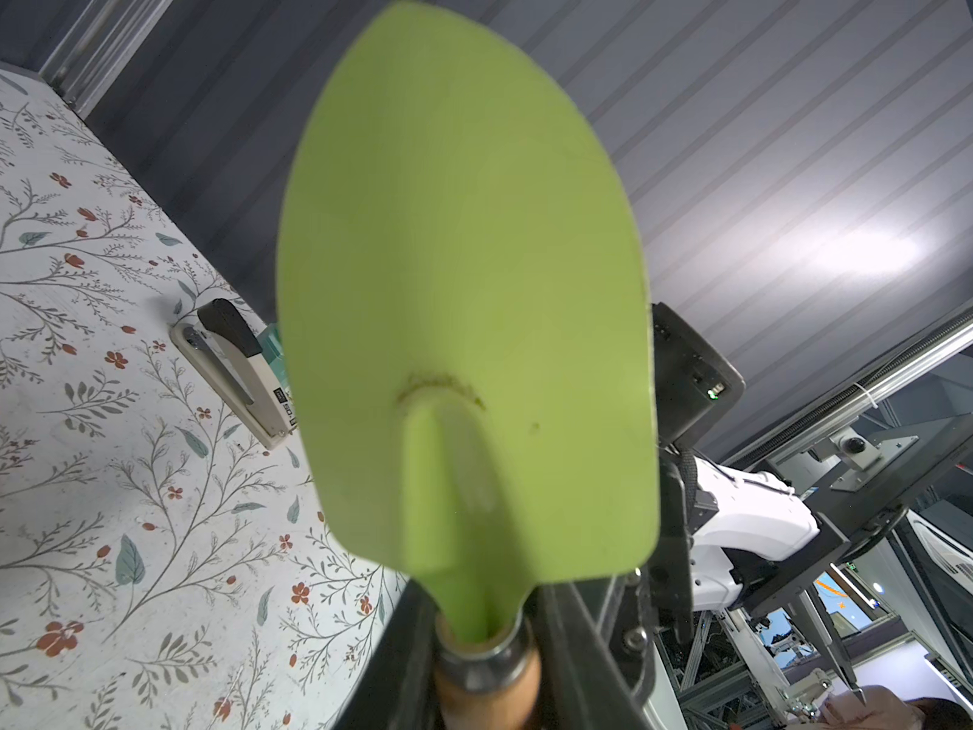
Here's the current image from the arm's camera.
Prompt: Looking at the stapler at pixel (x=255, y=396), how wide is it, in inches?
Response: Around 2.3 in.

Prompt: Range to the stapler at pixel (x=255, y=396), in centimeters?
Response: Around 42.4 cm.

